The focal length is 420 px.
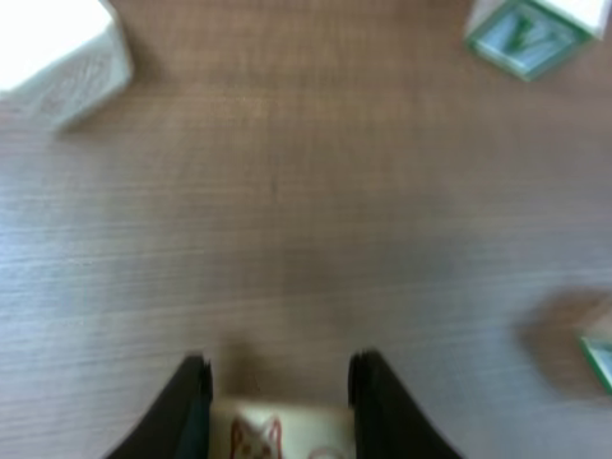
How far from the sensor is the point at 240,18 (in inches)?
5.55

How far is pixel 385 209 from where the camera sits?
144 millimetres

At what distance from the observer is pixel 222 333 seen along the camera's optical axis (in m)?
0.125

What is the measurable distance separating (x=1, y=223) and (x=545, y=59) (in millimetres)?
188

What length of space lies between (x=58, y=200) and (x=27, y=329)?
38 mm

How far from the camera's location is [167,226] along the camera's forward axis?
126mm

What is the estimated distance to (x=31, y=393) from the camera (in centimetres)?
11.0

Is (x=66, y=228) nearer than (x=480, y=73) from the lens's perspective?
Yes

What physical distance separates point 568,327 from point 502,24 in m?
0.111

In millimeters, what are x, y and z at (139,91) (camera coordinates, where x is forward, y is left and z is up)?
(129, 53, 44)

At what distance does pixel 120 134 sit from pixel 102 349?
6.5cm

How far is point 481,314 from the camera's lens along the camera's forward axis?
0.147 meters

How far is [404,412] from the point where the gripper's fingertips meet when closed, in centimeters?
3.5

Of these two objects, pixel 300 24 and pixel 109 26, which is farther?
pixel 300 24

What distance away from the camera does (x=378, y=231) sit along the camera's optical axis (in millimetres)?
142

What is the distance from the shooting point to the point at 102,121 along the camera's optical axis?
12.5cm

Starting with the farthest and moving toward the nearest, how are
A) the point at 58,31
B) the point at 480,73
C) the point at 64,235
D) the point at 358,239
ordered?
the point at 480,73, the point at 358,239, the point at 64,235, the point at 58,31

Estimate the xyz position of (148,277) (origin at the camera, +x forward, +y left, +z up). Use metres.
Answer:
(0.122, 0.047, -0.014)

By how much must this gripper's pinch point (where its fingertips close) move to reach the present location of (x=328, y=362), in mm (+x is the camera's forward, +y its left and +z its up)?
(37, -12, -8)

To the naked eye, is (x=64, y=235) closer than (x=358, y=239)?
Yes

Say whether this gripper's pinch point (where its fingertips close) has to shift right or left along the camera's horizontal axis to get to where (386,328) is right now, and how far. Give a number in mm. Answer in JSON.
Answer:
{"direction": "right", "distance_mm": 32}

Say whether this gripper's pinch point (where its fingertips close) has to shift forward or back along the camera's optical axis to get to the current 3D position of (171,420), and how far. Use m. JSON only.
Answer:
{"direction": "back", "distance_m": 0.031}

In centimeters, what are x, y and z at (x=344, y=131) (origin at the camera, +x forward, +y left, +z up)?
(14.4, -1.3, 3.4)

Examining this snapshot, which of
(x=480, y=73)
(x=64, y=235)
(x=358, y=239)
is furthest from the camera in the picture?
(x=480, y=73)

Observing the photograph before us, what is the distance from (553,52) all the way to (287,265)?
0.119m

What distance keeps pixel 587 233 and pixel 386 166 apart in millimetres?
85

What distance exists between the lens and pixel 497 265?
0.497ft
